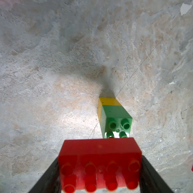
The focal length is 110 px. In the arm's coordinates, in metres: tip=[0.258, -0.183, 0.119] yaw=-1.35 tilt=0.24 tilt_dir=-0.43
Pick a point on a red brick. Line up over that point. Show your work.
Red brick: at (99, 148)
Spot straight below the gripper: (100, 160)
Error right in the image ≈ -0.001 m
Error up in the image ≈ 0.015 m
Image right, in the arm's axes = (cos(yaw), sin(yaw)) = (cos(-1.35), sin(-1.35)) = (0.219, -0.976)
Image up, in the arm's axes = (-sin(yaw), cos(yaw)) = (0.976, 0.219)
Move = error right × image right + error up × image up = -0.001 × (0.219, -0.976) + 0.015 × (0.976, 0.219) = (0.014, 0.004) m
New position = tip + move = (0.258, -0.183) + (0.014, 0.004) = (0.272, -0.179) m
Length of the move = √(0.014² + 0.004²) = 0.015 m
Lined up to begin with (within 0.02 m)? 0.015 < 0.02, so yes
